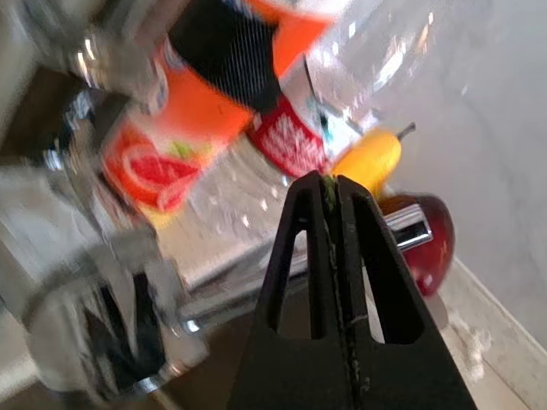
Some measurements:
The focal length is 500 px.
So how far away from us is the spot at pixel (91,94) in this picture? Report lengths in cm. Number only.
13.0
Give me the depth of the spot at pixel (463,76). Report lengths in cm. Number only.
43.7
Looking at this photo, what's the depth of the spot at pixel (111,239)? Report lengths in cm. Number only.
13.6
